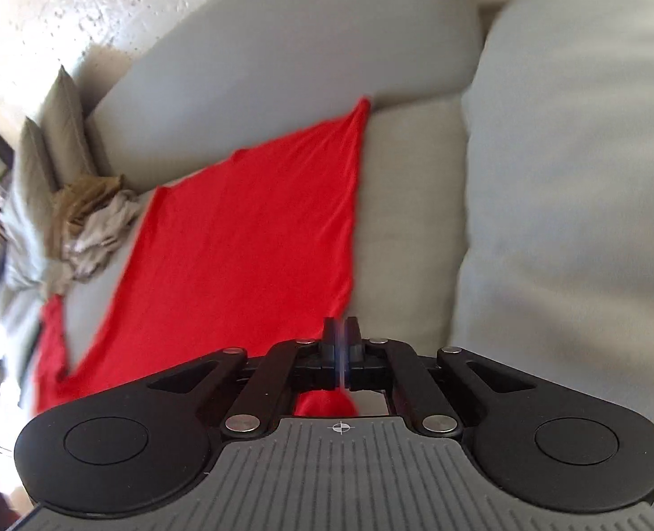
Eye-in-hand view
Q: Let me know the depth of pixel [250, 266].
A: The camera is 28.0 cm from pixel [250, 266].
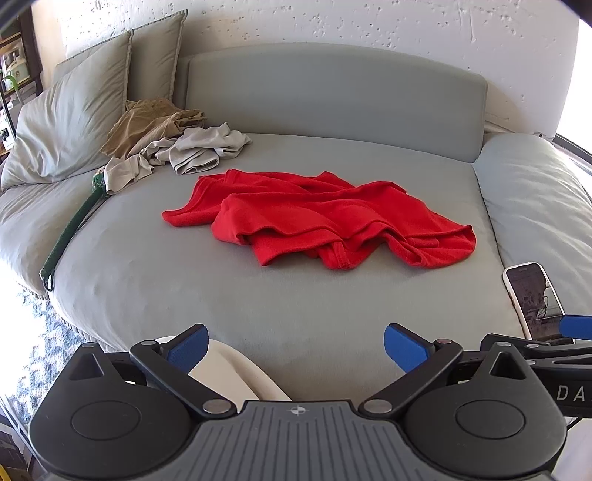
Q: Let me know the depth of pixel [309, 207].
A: The camera is 40.0 cm from pixel [309, 207].
